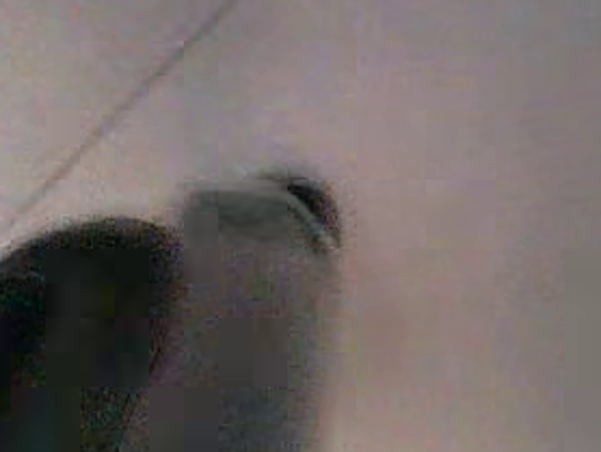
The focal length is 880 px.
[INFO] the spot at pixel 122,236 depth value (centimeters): 9.8
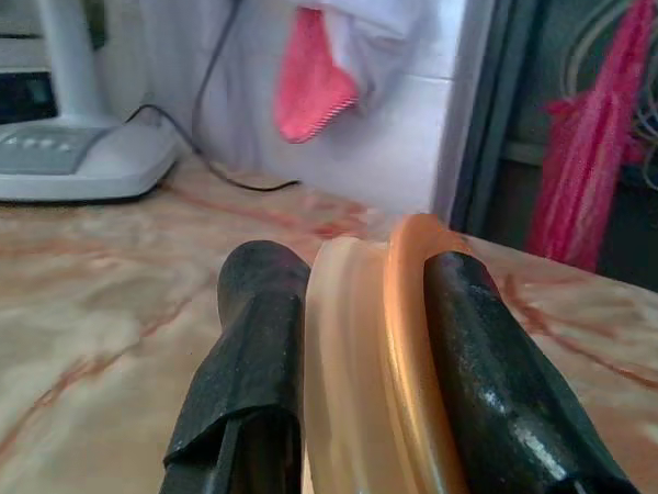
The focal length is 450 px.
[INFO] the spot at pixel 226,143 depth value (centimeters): 70.8
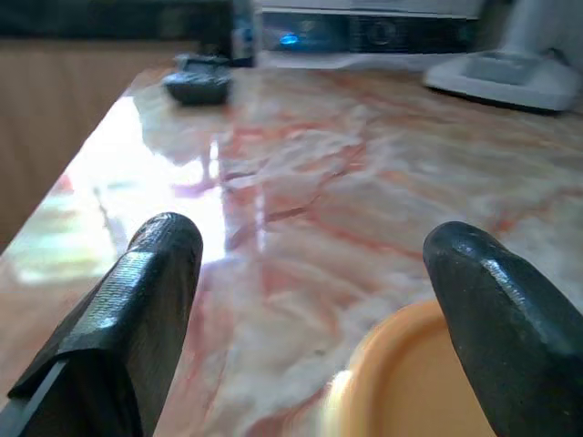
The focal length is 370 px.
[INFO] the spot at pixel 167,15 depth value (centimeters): 85.7
